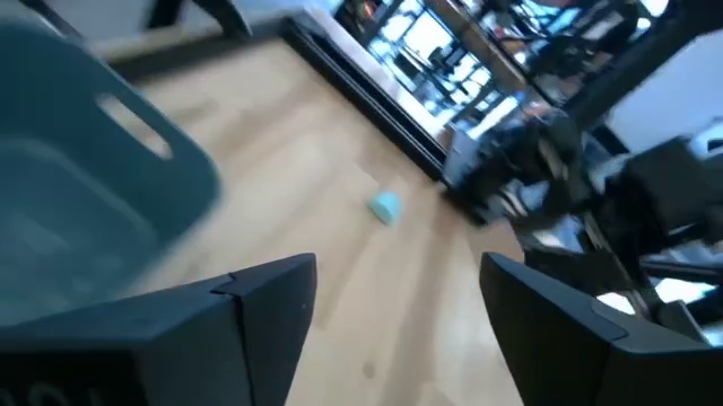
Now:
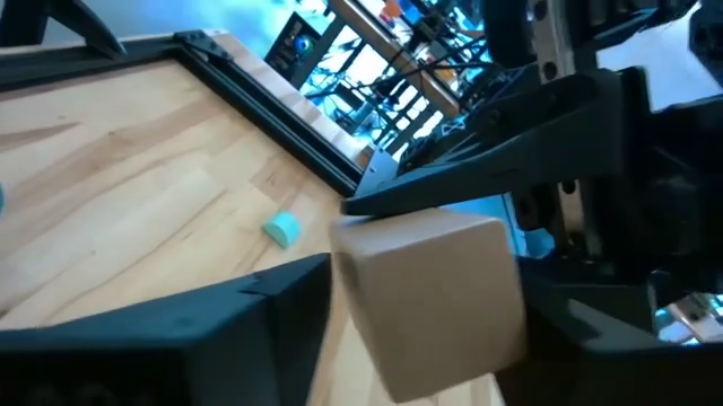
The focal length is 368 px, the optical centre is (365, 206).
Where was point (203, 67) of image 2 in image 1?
[308, 45]
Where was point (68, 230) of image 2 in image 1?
[226, 202]
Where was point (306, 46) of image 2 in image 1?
[368, 12]
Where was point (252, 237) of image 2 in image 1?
[359, 214]
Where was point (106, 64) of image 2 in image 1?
[235, 46]
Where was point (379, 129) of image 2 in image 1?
[433, 100]
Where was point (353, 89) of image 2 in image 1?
[411, 58]
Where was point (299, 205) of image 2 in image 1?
[395, 184]
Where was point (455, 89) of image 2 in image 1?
[522, 63]
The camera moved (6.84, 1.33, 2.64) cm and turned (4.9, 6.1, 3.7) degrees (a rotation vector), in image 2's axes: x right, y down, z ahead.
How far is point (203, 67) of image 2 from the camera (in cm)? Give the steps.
Match in image 1: (308, 45)
Lens distortion: small
Corrected for the turn = (308, 45) rotated by (-4.9, -6.1, -3.7) degrees = (260, 83)
Parallax in x = 260 - 203 = 57 px
Pixels from centre = 260 - 365 = -105 px
Depth = (focal length · move right - pixels from centre · move ahead) / parallax = (368 · 6.84 - (-105) · 2.64) / 57 = (2517.12 - (-277.2)) / 57 = 2794.32 / 57 = 49.0 cm
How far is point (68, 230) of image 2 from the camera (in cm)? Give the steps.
Match in image 1: (226, 202)
Lens distortion: small
Corrected for the turn = (226, 202) rotated by (-4.9, -6.1, -3.7) degrees = (180, 245)
Parallax in x = 180 - 68 = 112 px
Pixels from centre = 180 - 365 = -185 px
Depth = (focal length · move right - pixels from centre · move ahead) / parallax = (368 · 6.84 - (-185) · 2.64) / 112 = (2517.12 - (-488.4)) / 112 = 3005.52 / 112 = 26.8 cm
